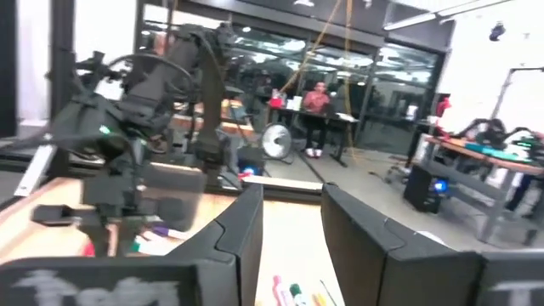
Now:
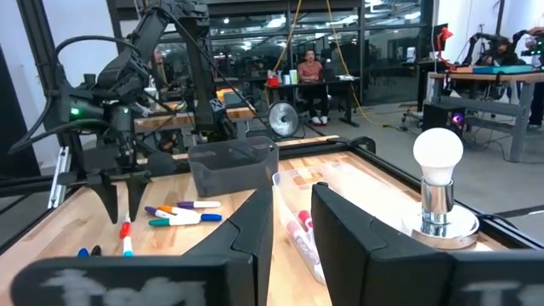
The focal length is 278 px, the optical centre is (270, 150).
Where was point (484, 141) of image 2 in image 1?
[461, 214]
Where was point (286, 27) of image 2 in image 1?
[302, 53]
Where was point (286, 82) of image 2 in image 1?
[289, 107]
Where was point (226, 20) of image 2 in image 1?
[246, 29]
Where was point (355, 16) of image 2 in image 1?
[369, 60]
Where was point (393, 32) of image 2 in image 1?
[400, 85]
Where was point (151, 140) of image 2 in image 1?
hidden
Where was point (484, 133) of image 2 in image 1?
[463, 207]
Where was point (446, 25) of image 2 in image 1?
[448, 95]
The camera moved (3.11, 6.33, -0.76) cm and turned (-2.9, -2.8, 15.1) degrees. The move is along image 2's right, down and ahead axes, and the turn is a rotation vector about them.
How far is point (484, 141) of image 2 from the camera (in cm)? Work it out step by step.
In image 1: (461, 214)
Lens distortion: small
Without the rotation = (461, 214) rotated by (2.9, 2.8, -15.1) degrees = (489, 146)
Disparity in x = 489 - 484 = 5 px, too small to triangulate
Estimated depth ≈ 318.4 cm
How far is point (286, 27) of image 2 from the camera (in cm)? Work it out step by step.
In image 1: (302, 53)
Lens distortion: small
Without the rotation = (302, 53) rotated by (2.9, 2.8, -15.1) degrees = (287, 30)
Disparity in y = 30 - 27 = 3 px, too small to triangulate
Estimated depth ≈ 440.9 cm
